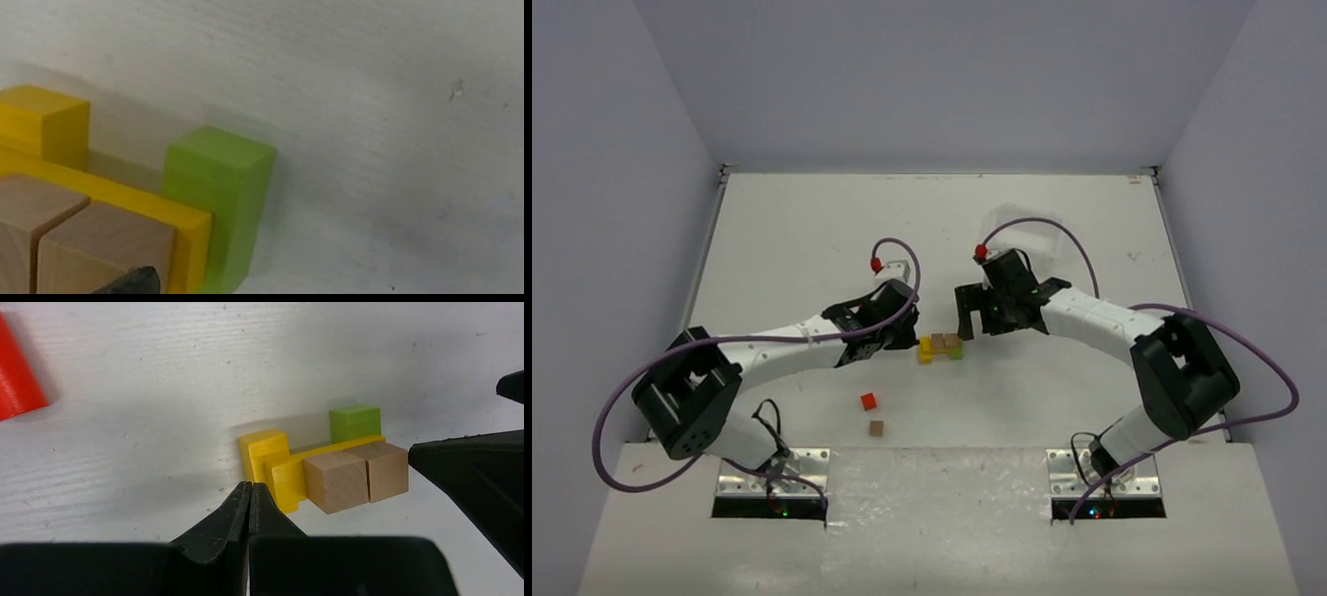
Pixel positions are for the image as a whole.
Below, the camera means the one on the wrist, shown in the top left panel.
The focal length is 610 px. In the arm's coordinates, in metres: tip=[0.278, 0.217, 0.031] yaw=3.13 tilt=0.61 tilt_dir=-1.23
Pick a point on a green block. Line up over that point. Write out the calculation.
Green block: pixel (224, 209)
Going straight down, the gripper lands at: (380, 209)
Error right in the image: about -0.040 m
Error up in the image: about 0.006 m
Image right, in the arm's axes = (cos(yaw), sin(yaw)) = (cos(3.13), sin(3.13)) = (-1.000, 0.012)
Image up, in the arm's axes = (-sin(yaw), cos(yaw)) = (-0.012, -1.000)
Move = error right * image right + error up * image up = -0.040 * (-1.000, 0.012) + 0.006 * (-0.012, -1.000) = (0.040, -0.006) m
Goal = tip + move = (0.278, 0.217) + (0.040, -0.006) = (0.318, 0.211) m
Length of the move = sqrt(0.040^2 + (-0.006)^2) = 0.040 m
Lined up before moving (within 0.02 m)? 0.040 >= 0.02, so no
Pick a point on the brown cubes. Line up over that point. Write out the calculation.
Brown cubes: pixel (3, 243)
Going straight down, the gripper lands at: (380, 209)
Error right in the image: about -0.084 m
Error up in the image: about 0.005 m (measured in the arm's xy plane; from this camera angle, the point appears below the landing spot)
Image right, in the arm's axes = (cos(yaw), sin(yaw)) = (cos(3.13), sin(3.13)) = (-1.000, 0.012)
Image up, in the arm's axes = (-sin(yaw), cos(yaw)) = (-0.012, -1.000)
Move = error right * image right + error up * image up = -0.084 * (-1.000, 0.012) + 0.005 * (-0.012, -1.000) = (0.084, -0.006) m
Goal = tip + move = (0.278, 0.217) + (0.084, -0.006) = (0.362, 0.211) m
Length of the move = sqrt(0.084^2 + (-0.006)^2) = 0.084 m
Lined up before moving (within 0.02 m)? 0.084 >= 0.02, so no
